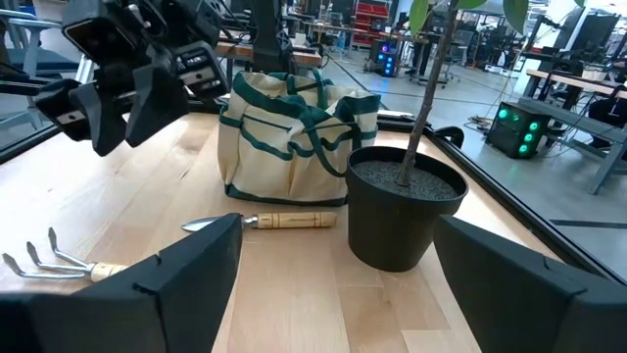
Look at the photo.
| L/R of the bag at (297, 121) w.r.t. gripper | Left. |
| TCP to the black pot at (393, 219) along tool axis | 0.158 meters. |
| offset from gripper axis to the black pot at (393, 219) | Right by 0.062 meters, down by 0.081 meters. |
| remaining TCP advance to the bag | 0.235 meters. |
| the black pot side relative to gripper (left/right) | Right. |
